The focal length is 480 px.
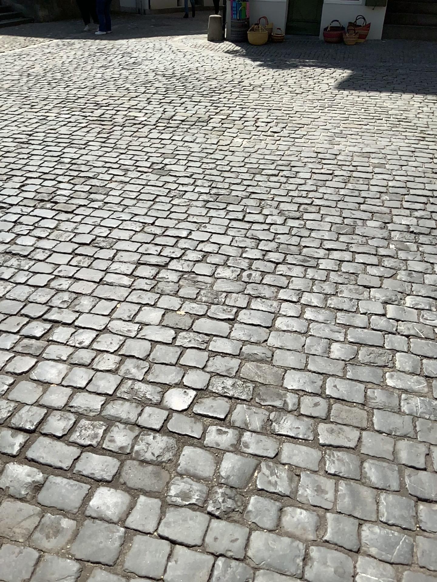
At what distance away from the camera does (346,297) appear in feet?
8.61

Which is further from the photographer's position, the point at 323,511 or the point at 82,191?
the point at 82,191

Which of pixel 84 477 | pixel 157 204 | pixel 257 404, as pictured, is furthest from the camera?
pixel 157 204

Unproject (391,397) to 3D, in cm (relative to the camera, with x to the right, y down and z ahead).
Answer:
(73, 46, 205)

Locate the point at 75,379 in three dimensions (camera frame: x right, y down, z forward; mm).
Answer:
(-632, 396, 2119)

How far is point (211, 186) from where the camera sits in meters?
3.82

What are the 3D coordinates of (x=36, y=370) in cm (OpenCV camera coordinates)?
(-82, 36, 217)

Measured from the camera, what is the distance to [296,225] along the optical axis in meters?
3.34

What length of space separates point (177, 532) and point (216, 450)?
345 millimetres

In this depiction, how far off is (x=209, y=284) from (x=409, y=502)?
150 cm

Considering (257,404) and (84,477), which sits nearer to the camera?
(84,477)

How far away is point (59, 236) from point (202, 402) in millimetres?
1740

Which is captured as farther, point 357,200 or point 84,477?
point 357,200

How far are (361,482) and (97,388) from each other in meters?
1.12

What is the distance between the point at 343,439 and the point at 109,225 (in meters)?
2.16

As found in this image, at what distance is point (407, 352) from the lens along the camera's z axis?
7.48ft

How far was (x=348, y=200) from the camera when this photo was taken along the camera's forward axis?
367 cm

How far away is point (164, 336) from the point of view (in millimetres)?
2365

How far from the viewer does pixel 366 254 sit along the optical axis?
3.01 m

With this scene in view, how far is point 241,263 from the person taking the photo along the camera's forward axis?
2916mm

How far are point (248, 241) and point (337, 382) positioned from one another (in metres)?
1.29

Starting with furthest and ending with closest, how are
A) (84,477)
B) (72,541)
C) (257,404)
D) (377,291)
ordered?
(377,291)
(257,404)
(84,477)
(72,541)

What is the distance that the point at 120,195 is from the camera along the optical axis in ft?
12.2
